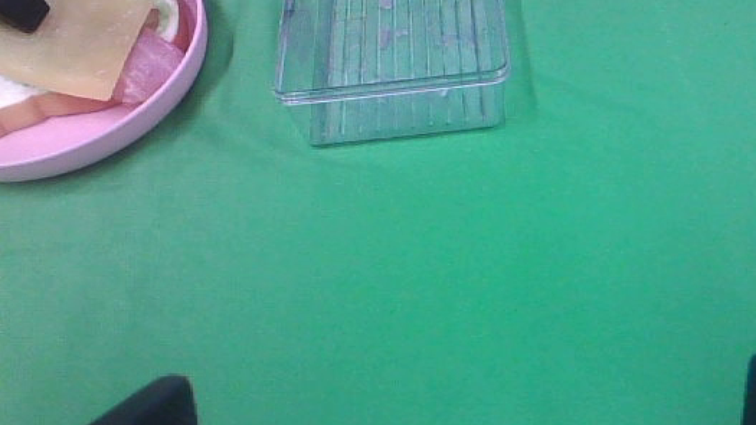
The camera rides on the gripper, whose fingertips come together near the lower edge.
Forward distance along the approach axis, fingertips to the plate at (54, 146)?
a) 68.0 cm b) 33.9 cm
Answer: b
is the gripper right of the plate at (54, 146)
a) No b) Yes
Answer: b
